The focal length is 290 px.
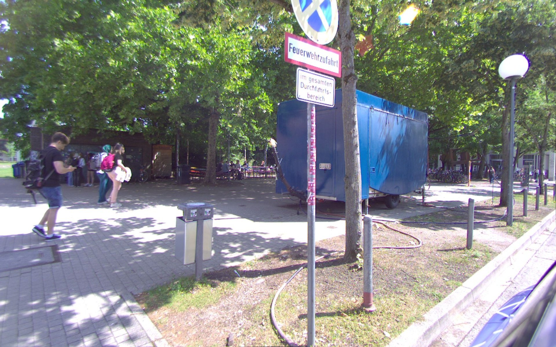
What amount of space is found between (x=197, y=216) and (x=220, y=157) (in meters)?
19.1

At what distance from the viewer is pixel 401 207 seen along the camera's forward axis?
870 cm

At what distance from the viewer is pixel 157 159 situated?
20.2 metres

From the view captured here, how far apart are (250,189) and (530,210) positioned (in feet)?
33.4

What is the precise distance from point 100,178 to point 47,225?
2.40 meters

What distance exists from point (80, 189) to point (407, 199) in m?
14.1

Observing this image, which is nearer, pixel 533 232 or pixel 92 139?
pixel 533 232

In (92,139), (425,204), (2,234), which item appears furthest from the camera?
(92,139)

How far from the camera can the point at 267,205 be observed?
8.42 meters

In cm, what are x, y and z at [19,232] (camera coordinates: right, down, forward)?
(-455, 108, 513)

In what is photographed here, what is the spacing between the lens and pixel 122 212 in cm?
698

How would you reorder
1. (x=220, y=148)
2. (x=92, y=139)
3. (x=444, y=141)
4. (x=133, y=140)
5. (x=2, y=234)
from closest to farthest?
1. (x=2, y=234)
2. (x=92, y=139)
3. (x=133, y=140)
4. (x=220, y=148)
5. (x=444, y=141)

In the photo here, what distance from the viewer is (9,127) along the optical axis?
20.5 m

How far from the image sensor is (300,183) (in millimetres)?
7777

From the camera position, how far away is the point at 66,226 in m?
5.65

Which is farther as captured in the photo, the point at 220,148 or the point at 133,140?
the point at 220,148

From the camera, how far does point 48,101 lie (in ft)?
48.0

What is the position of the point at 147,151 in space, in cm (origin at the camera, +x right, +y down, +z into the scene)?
(-851, -123, 1931)

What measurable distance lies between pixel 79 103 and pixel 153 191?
5.14 meters

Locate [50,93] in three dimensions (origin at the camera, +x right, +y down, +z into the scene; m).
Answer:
(-11.38, -3.75, 14.64)

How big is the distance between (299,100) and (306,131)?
5.10m

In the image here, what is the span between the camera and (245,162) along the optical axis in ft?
85.3

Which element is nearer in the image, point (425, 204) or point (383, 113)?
point (383, 113)
